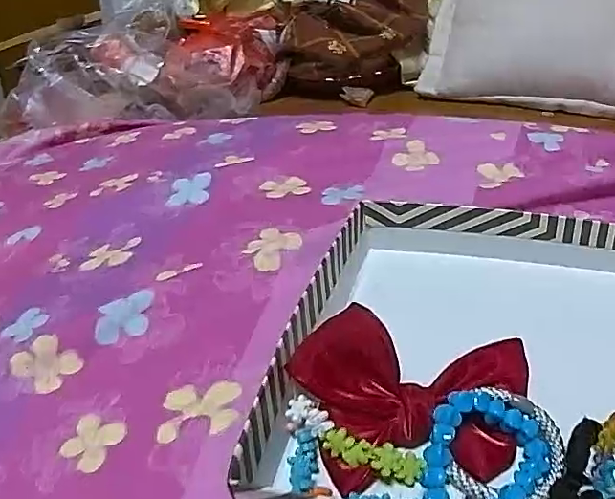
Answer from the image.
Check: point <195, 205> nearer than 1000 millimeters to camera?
yes
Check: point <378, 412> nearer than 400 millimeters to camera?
yes
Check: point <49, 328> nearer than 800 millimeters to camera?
yes
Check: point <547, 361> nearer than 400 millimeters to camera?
yes
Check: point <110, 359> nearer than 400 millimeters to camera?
yes
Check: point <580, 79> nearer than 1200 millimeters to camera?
yes
